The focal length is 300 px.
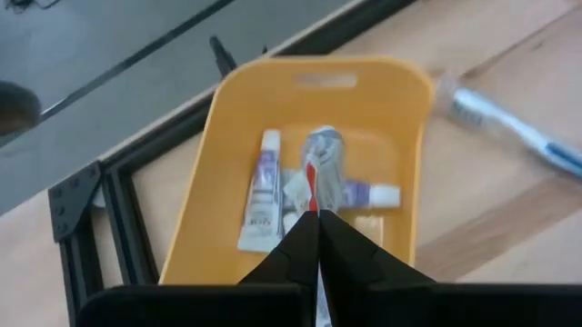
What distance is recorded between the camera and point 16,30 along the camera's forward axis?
7.239 ft

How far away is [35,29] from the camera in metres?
2.151

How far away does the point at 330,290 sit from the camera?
85 mm

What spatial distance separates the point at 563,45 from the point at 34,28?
9.917 feet

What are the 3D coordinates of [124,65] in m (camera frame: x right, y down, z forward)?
(-1.025, -0.611, 1.773)

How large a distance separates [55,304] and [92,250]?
5.4 centimetres

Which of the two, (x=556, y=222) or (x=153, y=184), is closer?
(x=556, y=222)

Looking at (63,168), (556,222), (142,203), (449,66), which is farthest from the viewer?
(63,168)

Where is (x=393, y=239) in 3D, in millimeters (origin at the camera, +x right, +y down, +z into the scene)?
(74, 54, 217)

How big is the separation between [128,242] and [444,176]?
0.278 m

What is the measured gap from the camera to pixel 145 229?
0.281 meters

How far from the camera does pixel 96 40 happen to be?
6.331 feet

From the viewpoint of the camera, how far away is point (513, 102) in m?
0.239

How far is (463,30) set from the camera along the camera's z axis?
0.274 metres

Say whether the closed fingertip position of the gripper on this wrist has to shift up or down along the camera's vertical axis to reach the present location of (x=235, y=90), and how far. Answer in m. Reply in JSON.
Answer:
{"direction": "up", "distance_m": 0.076}

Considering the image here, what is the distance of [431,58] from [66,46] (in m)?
2.504

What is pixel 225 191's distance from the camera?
0.224 metres

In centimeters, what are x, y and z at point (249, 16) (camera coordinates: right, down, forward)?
(-24.1, -83.4, 163.2)

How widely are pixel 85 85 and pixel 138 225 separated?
1.978m

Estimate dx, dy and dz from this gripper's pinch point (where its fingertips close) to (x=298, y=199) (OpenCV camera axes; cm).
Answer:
(-0.6, 0.6, 11.4)

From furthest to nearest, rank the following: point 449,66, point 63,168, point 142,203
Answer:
point 63,168, point 142,203, point 449,66

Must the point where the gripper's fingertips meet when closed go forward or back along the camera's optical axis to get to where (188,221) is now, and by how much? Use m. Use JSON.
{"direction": "forward", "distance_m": 0.079}

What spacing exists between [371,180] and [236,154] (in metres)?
0.111

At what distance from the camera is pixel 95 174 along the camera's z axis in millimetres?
294

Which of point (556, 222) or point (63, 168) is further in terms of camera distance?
point (63, 168)

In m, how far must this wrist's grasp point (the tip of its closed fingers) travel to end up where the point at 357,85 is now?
0.132

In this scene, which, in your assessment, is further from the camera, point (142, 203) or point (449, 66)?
point (142, 203)
